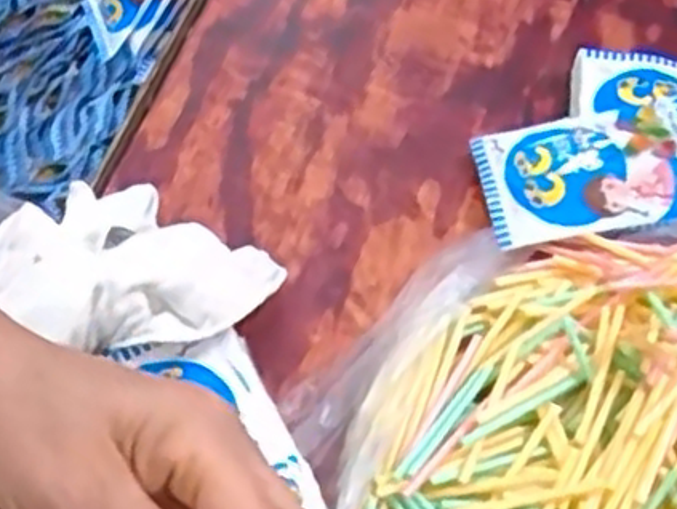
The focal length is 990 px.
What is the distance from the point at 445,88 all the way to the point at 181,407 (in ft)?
0.895

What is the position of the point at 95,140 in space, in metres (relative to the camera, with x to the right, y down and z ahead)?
(-0.158, -0.074, 0.640)

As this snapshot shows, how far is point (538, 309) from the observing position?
42.9 cm

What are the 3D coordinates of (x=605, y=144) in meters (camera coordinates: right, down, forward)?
(0.125, -0.051, 0.464)

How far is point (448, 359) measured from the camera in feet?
1.425

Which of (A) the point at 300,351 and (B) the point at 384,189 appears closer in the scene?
(A) the point at 300,351

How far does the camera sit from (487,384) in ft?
1.385

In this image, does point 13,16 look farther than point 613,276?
Yes

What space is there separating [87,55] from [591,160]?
367 millimetres

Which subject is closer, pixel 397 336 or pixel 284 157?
pixel 397 336

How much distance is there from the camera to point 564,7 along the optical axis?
0.552 metres

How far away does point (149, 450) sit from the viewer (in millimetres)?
289

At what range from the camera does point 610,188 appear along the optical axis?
45.5 cm

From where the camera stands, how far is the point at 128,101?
0.648 m

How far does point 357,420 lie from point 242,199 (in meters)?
0.128

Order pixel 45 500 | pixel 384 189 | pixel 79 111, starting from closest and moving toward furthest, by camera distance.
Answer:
pixel 45 500 → pixel 384 189 → pixel 79 111

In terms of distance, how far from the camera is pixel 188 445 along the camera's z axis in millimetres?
290

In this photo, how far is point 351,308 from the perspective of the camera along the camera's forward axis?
447 millimetres

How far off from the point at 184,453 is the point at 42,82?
1.418 ft

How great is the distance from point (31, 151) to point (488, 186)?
1.027ft

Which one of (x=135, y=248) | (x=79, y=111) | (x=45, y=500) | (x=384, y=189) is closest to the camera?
(x=45, y=500)

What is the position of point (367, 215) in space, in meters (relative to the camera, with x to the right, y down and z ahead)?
(0.014, -0.019, 0.469)

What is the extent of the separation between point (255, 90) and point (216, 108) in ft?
0.073
